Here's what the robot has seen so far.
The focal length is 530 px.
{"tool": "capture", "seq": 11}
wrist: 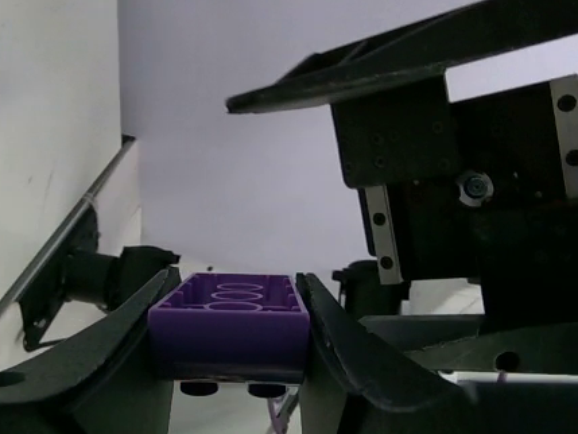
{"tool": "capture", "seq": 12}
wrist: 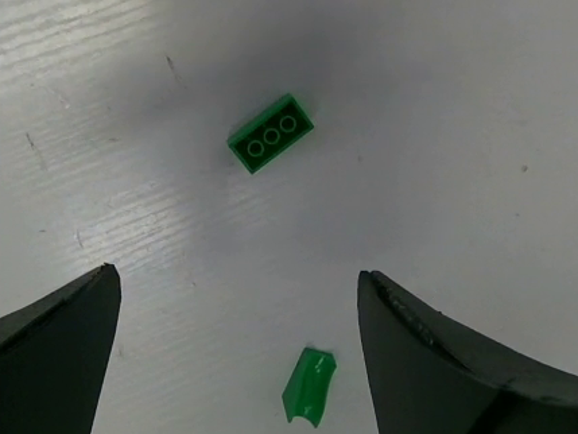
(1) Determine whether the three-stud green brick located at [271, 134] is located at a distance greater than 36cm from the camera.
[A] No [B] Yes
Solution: A
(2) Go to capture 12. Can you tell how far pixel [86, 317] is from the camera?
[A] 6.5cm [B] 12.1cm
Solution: B
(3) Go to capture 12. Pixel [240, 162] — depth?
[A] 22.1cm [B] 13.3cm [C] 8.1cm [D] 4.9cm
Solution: A
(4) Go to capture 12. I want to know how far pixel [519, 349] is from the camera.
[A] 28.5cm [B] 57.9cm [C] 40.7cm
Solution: A
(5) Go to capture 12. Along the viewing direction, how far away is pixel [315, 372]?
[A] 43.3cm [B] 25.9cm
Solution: B
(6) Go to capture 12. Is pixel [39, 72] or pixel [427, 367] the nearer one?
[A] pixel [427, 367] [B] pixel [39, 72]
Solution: A
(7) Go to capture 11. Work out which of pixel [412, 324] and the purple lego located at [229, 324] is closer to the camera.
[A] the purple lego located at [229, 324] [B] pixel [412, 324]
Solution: A
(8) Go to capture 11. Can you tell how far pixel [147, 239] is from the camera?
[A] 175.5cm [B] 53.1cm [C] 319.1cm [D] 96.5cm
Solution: D
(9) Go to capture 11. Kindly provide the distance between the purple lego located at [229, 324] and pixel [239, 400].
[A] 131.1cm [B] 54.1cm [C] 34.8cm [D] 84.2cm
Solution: A
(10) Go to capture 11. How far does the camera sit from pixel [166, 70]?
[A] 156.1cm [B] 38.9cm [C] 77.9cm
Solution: C
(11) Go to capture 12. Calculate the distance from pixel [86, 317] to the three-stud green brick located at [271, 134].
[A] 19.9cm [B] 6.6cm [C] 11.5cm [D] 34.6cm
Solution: C
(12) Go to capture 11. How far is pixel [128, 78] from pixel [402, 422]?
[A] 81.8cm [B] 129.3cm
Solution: A
